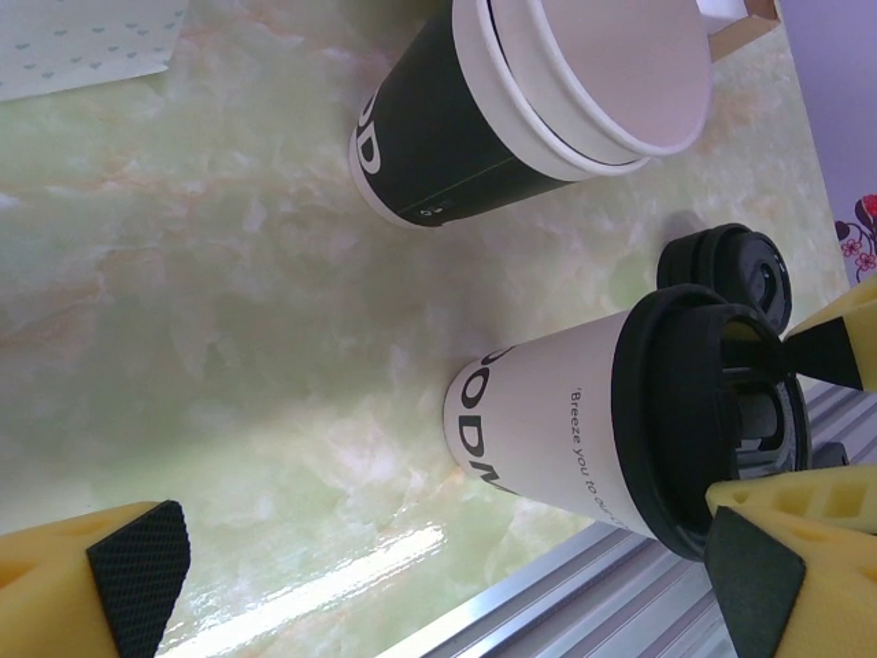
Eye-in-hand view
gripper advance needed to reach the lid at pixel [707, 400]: 0.05 metres
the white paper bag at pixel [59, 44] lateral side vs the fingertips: Left
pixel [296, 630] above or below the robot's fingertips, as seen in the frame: Below
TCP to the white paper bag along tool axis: 0.10 metres
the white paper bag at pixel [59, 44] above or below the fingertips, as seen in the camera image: Above
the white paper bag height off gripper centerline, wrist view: 0.07 metres up
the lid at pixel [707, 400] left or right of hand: Right
